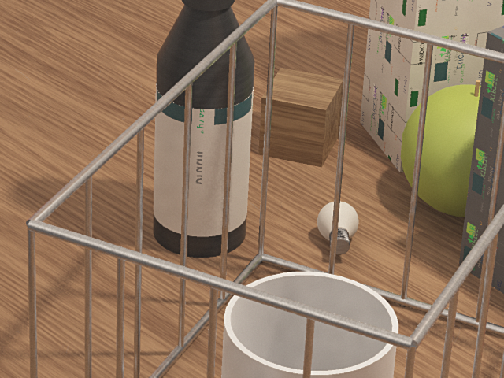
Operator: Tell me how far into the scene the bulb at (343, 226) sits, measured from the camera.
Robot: 1.152 m.
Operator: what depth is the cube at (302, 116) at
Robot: 1.227 m.
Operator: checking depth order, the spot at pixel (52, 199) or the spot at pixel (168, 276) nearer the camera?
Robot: The spot at pixel (52, 199).
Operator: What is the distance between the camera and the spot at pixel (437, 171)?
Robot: 1.159 m.
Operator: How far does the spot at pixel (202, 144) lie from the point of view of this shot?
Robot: 1.108 m.
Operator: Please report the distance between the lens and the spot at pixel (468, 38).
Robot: 1.203 m.
